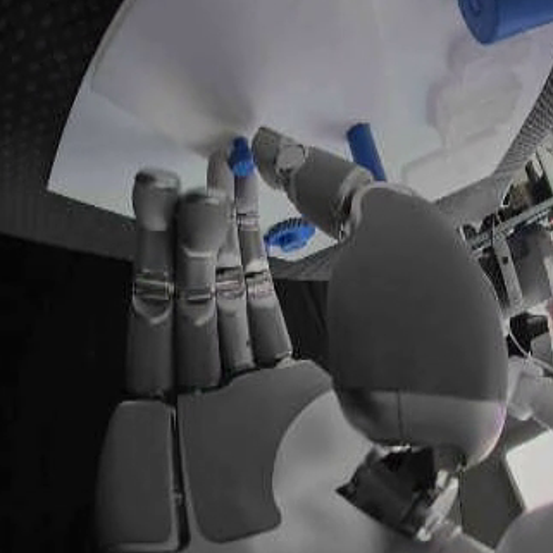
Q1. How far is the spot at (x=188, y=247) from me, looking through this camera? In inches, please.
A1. 3 inches

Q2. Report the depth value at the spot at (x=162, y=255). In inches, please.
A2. 3 inches

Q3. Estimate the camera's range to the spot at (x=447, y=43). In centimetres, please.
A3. 8 centimetres

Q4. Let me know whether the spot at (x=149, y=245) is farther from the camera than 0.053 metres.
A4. yes

